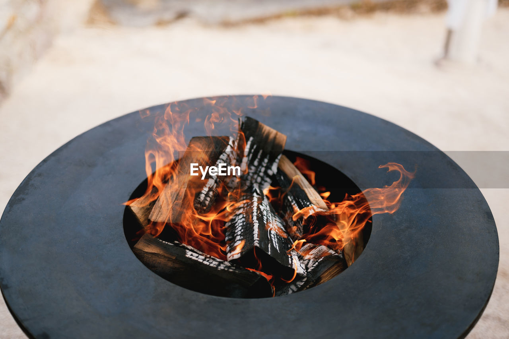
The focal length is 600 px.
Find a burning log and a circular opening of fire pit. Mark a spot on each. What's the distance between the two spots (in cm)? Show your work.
Burning log: pixel (200, 270), depth ~ 109.4 cm
Circular opening of fire pit: pixel (233, 274), depth ~ 109.3 cm
Gap in the image plane ~ 6.1 cm
Depth gap = 109.4 - 109.3 = 0.1 cm
Distance = sqrt(gap in the image plane**2 + depth gap**2) = sqrt(6.1**2 + 0.1**2) = 6.1 cm
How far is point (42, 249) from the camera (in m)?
1.095
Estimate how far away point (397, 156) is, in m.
1.331
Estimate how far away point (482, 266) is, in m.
1.055
